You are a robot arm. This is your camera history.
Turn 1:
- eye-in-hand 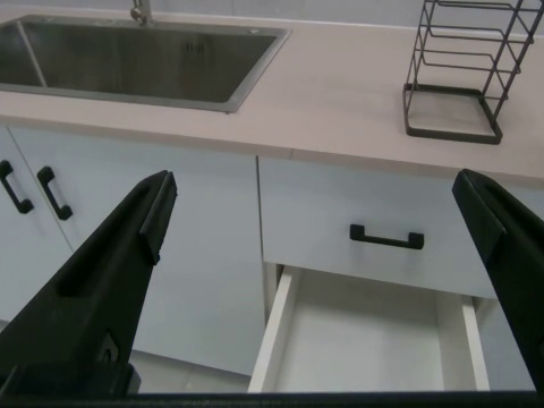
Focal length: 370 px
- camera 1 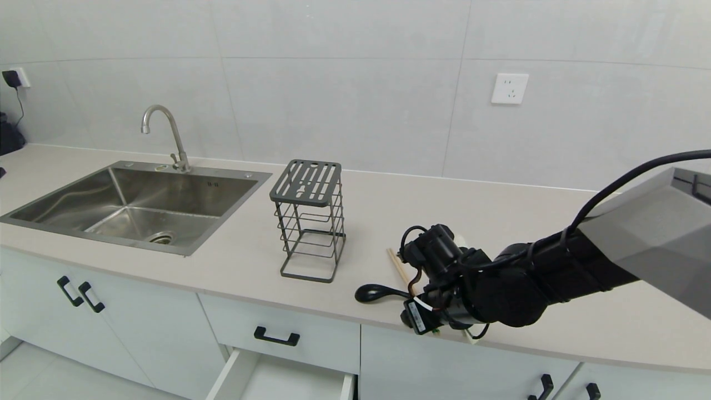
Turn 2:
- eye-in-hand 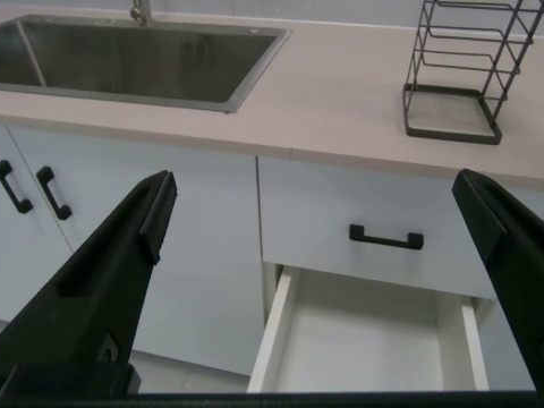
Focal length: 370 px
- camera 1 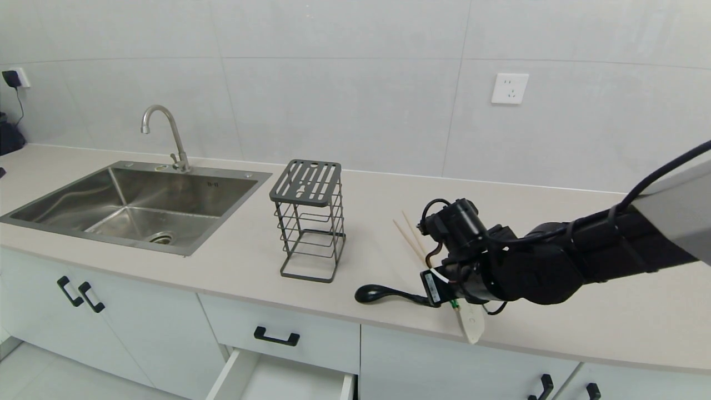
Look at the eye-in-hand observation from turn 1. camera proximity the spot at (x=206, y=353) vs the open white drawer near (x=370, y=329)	the open white drawer near (x=370, y=329)
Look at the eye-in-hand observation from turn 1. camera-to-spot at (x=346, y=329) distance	714 mm
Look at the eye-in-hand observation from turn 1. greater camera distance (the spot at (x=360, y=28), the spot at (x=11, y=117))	the spot at (x=360, y=28)
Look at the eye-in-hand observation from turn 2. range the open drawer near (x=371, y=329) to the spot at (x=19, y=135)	680 mm
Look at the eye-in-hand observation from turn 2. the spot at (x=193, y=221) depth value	600 mm
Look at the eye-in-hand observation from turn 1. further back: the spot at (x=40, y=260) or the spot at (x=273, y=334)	the spot at (x=40, y=260)
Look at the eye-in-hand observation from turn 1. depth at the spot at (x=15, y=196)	647 mm
